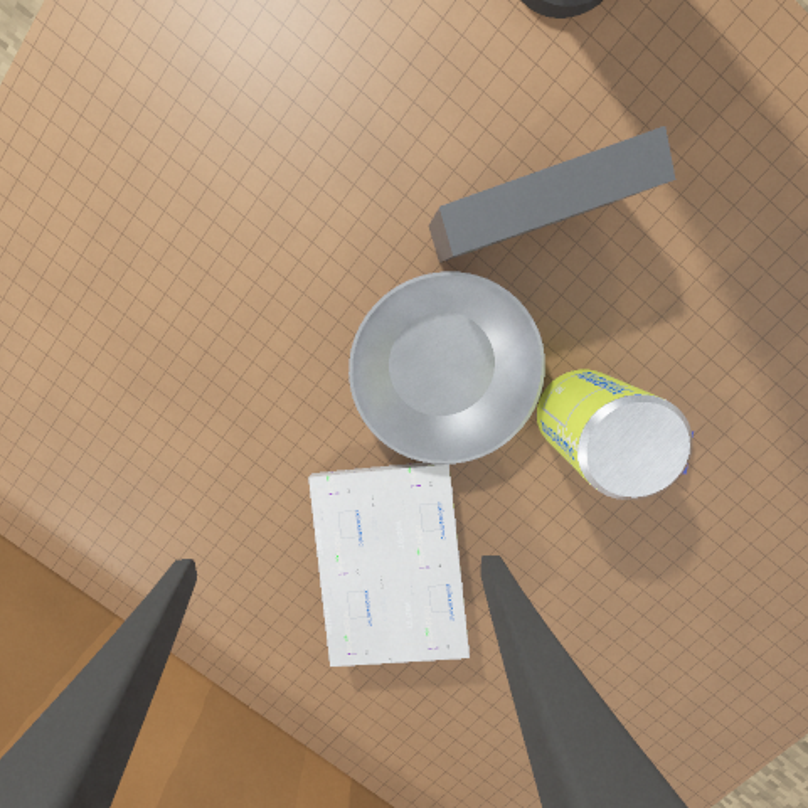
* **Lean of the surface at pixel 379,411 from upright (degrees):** 39 degrees
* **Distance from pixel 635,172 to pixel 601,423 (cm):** 15.4cm
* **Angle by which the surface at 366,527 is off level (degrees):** 11 degrees
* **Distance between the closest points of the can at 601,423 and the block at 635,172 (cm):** 12.0cm
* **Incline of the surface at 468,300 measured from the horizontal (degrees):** 46 degrees
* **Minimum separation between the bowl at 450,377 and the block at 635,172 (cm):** 0.8cm
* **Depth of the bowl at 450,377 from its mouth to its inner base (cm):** 3.6cm
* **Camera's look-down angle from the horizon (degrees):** 77 degrees
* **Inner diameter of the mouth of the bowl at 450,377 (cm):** 14.8cm
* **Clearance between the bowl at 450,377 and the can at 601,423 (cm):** 1.3cm
